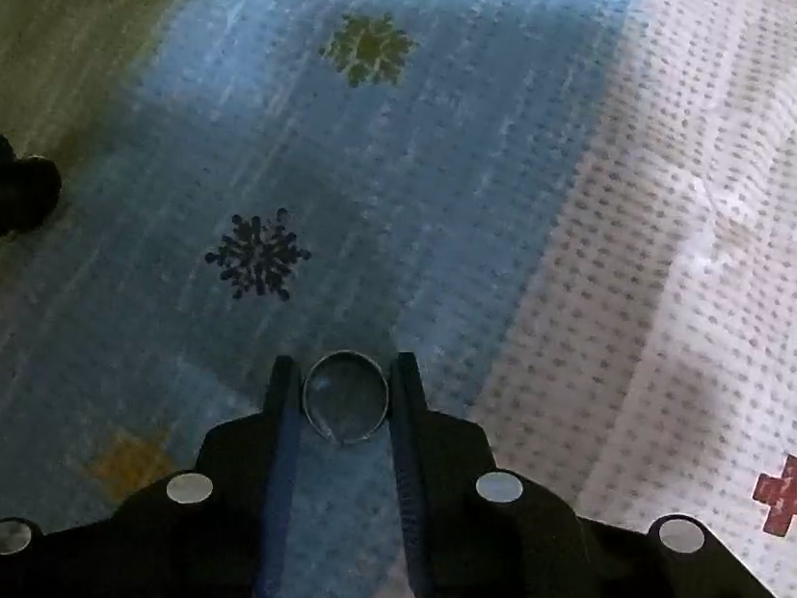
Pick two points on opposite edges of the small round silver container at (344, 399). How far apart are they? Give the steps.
Physical span ≈ 2.0 cm
Opposite edges: (329, 354), (361, 442)
Span in the image = √((361 − 329)² + (442 − 354)²) = 94 px
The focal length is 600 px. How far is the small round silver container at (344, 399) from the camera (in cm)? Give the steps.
Distance from the camera = focal length × physical span / span in the image = 600 × 2.0 / 94 = 12.8 cm
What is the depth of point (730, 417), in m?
0.113
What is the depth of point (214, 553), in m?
0.065
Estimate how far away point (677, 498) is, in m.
0.108
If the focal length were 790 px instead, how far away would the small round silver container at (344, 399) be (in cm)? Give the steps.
Distance from the camera = focal length × physical span / span in the image = 790 × 2.0 / 94 = 16.8 cm
